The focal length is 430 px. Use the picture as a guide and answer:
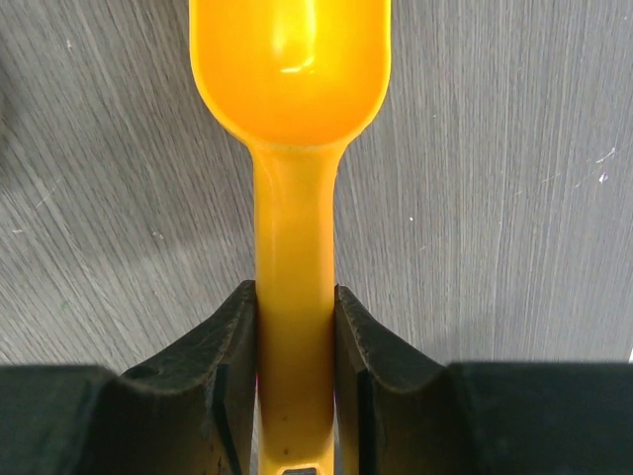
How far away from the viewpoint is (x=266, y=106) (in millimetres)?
116

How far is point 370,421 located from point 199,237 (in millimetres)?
133

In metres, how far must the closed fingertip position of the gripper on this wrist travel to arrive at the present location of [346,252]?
0.076

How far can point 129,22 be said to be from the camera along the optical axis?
0.454ft

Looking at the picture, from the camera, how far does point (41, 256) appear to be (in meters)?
0.154

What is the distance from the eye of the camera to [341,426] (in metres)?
0.106

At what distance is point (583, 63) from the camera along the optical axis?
0.801ft

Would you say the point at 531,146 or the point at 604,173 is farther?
the point at 604,173

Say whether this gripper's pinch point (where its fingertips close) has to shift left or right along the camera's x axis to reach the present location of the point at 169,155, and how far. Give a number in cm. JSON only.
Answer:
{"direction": "left", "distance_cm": 4.8}

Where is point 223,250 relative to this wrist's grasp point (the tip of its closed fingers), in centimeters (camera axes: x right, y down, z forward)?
(-3.4, -1.4, 3.8)

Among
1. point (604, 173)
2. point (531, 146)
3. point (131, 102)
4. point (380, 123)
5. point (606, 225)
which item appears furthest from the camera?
point (606, 225)

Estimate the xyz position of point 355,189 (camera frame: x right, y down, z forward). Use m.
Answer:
(0.019, -0.023, 0.207)

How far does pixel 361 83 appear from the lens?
0.399 ft

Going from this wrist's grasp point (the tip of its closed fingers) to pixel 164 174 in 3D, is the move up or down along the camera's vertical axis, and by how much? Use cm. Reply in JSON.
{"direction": "up", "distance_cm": 4.4}

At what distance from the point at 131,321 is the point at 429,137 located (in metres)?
0.164

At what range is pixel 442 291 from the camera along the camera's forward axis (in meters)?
0.268

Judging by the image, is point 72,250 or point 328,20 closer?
point 328,20

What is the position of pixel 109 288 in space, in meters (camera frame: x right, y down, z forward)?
(-0.084, 0.021, 0.170)

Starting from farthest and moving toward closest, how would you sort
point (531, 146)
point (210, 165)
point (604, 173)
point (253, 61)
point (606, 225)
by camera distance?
point (606, 225) → point (604, 173) → point (531, 146) → point (210, 165) → point (253, 61)

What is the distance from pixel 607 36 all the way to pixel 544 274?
6.16 inches

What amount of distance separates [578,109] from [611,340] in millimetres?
272

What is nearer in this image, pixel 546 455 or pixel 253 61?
pixel 546 455

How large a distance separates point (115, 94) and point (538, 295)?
309mm

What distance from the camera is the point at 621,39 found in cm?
25.0

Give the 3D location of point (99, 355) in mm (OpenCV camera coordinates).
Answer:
(-94, 51, 180)

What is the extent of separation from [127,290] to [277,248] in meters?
0.092

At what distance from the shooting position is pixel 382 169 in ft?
0.687
